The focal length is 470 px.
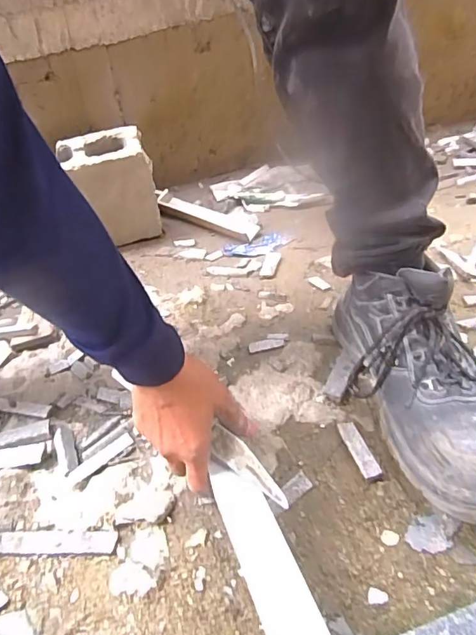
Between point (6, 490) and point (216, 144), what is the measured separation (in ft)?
2.821

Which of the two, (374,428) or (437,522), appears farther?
(374,428)

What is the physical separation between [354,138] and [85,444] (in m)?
0.422

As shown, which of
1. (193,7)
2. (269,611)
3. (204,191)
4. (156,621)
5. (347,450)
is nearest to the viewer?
(269,611)

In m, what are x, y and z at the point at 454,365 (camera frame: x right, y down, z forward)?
(0.204, 0.043, 0.484)

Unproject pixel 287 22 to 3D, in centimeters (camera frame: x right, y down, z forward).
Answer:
(3.8, -23.1, 35.2)

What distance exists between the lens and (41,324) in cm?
65.6

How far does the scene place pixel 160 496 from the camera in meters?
0.479

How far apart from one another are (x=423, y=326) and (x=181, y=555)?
31.1 centimetres

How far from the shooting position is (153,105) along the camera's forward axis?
0.972 metres

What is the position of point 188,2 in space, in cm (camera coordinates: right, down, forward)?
(-9.9, -63.4, 88.1)

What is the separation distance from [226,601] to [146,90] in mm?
914

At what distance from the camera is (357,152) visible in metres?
0.407

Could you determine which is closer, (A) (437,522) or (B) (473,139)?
(A) (437,522)

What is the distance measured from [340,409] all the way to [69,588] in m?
0.319

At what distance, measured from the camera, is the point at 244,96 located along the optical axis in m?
1.019

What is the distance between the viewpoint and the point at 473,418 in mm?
450

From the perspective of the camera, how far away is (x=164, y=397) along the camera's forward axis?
0.412 metres

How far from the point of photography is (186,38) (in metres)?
0.919

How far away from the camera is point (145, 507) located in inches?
18.68

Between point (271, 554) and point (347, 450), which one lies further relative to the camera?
point (347, 450)

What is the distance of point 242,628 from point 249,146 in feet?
3.163

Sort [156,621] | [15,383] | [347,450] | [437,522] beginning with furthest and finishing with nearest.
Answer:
1. [15,383]
2. [347,450]
3. [437,522]
4. [156,621]
